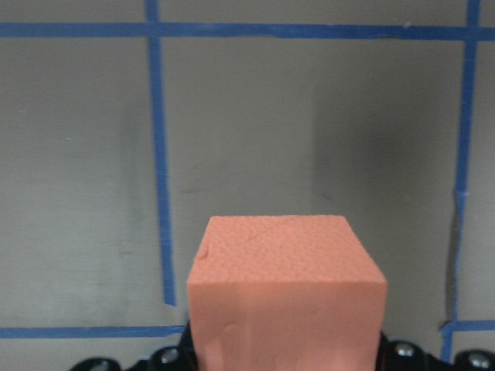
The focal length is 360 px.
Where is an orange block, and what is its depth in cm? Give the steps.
Position in the image: (288, 290)
Edges: (189, 293), (385, 293)
Size in pixels = 385 - 189 = 196 px
Real size ~ 5.9 cm
Distance = focal length * real size / size in pixels = 360 * 5.9 / 196 = 10.8 cm
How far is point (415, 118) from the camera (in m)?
0.277
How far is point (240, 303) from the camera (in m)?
0.110
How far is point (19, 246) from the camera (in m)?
0.285
